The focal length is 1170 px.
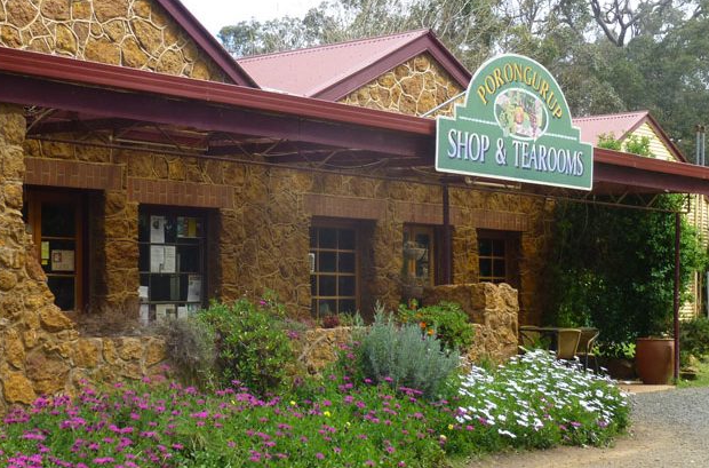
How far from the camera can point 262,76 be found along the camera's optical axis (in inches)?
683

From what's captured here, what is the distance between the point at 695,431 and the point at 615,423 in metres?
0.85

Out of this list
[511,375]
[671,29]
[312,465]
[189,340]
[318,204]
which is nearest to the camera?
[312,465]

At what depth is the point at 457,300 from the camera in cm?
1264

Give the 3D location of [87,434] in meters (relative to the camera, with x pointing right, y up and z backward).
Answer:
(-1.67, -1.25, -7.29)

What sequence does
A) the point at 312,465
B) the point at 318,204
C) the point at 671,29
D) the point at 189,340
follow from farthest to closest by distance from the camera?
the point at 671,29 > the point at 318,204 > the point at 189,340 > the point at 312,465

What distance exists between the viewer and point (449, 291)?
1272 centimetres

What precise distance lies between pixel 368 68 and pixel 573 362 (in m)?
4.80

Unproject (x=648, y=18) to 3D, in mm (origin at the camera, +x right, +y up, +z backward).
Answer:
(13145, 9595, -52298)

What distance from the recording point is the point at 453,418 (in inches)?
373

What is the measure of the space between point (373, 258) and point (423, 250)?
2.30 ft

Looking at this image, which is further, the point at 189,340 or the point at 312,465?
the point at 189,340

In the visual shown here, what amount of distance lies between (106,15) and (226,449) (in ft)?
21.9

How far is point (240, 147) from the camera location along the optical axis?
12.2m

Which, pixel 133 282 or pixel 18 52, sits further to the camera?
pixel 133 282

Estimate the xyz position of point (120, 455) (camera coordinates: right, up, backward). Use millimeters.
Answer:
(-1378, -1307, -6858)

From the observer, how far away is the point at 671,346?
51.5 feet

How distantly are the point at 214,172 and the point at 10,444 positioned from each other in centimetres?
606

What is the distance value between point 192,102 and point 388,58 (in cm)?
712

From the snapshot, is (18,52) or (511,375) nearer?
(18,52)

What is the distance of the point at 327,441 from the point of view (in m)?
8.27

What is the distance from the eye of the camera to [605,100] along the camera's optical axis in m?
43.3

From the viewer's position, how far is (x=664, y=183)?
15136 mm
